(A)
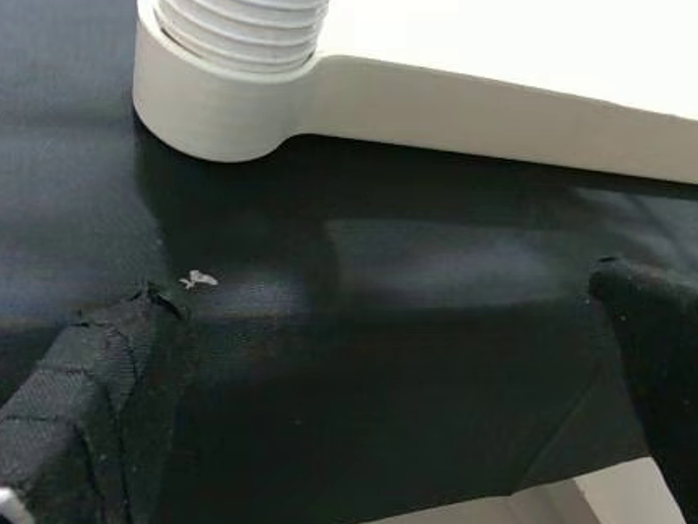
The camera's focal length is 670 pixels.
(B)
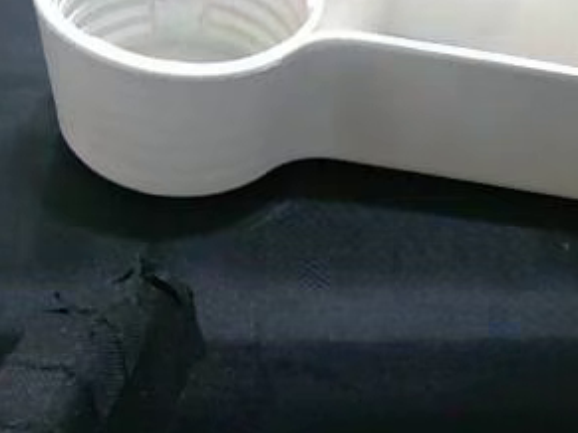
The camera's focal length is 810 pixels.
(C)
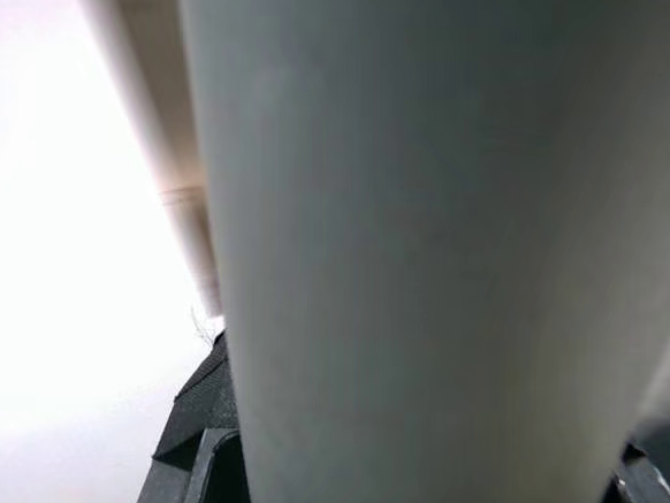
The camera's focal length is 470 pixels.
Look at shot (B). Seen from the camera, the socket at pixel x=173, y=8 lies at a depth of 191 mm.
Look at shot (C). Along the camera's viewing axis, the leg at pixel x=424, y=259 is 35 mm out.
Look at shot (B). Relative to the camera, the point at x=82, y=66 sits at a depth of 156 mm.
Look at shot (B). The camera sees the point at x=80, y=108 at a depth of 166 mm.
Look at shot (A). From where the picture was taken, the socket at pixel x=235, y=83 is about 184 mm away.
